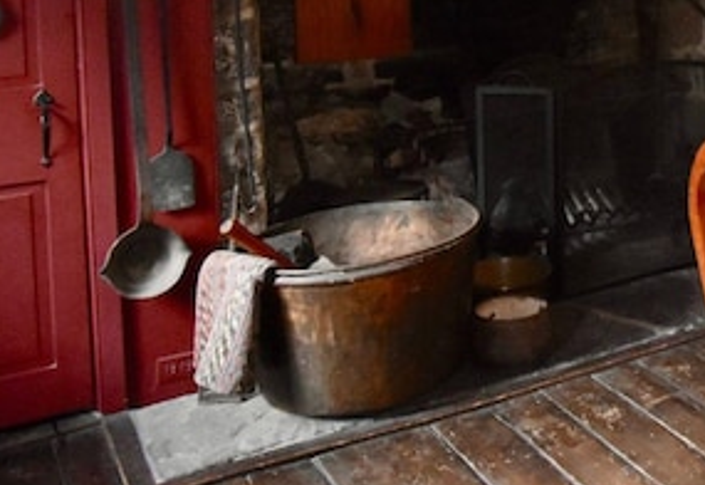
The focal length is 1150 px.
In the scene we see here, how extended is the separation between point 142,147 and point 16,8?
1.49ft

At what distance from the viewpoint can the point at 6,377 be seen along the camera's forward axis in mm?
2942

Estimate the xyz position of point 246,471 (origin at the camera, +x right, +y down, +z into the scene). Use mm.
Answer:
(-255, 550, 2743)

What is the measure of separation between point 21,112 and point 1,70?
11cm

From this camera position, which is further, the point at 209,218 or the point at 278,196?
the point at 278,196

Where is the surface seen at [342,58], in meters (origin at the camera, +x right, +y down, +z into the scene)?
(-0.03, -0.64, 3.99)

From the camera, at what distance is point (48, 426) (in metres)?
3.02

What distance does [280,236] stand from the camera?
10.6ft

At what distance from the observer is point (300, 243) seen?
3.17m

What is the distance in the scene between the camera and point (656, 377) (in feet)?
10.4

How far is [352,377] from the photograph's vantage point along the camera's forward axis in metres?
2.94

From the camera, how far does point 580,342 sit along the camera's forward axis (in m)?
3.43

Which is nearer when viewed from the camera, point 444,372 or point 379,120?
point 444,372

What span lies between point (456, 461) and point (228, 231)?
795 millimetres

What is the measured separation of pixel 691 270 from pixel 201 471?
2033mm

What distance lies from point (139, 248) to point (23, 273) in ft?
0.99

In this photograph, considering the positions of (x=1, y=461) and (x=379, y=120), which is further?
(x=379, y=120)

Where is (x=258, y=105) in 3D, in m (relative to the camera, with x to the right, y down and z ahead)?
(-0.26, -0.37, 3.14)

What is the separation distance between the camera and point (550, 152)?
11.7 feet

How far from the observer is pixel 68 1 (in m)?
2.82

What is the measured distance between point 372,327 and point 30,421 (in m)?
0.94
